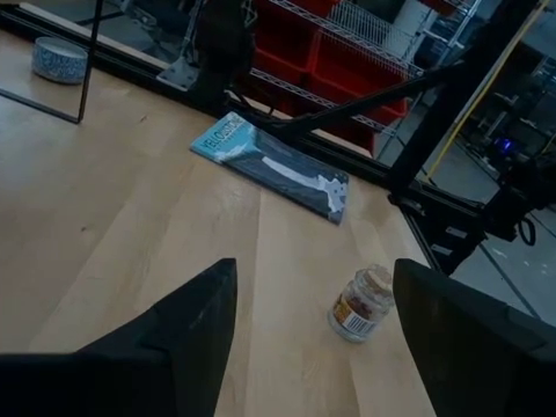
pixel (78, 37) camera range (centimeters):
57.1
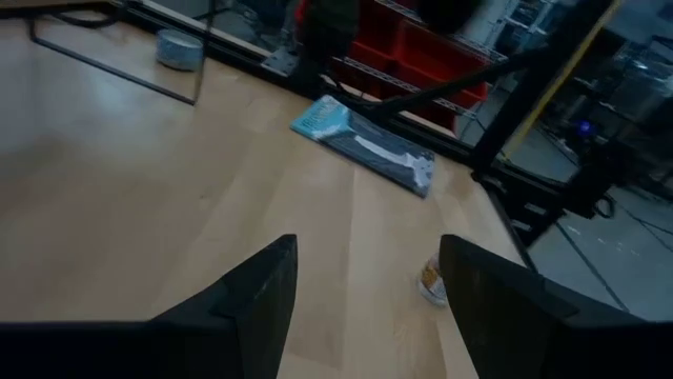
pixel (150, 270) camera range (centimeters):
22.7
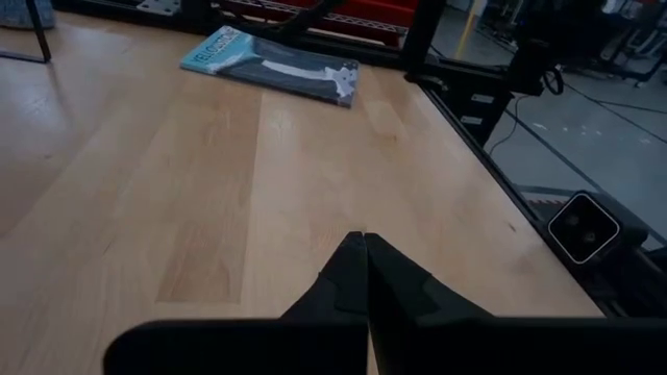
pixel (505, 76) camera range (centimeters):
63.1
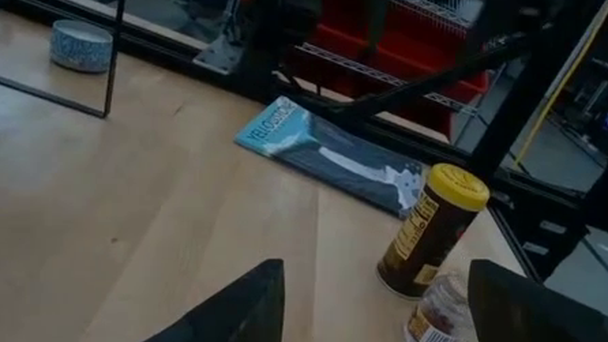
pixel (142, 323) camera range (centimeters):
25.3
